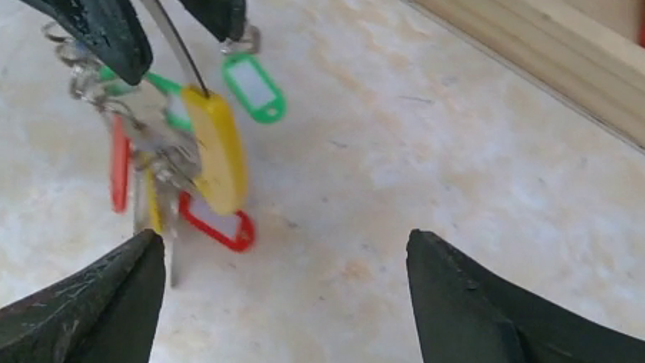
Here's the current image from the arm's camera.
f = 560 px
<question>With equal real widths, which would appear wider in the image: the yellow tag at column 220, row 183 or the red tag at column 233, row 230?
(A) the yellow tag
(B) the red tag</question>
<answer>A</answer>
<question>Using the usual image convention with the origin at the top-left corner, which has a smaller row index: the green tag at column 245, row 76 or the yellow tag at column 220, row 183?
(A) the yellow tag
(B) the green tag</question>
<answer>B</answer>
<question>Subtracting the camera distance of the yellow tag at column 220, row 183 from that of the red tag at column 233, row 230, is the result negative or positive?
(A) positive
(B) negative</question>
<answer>A</answer>
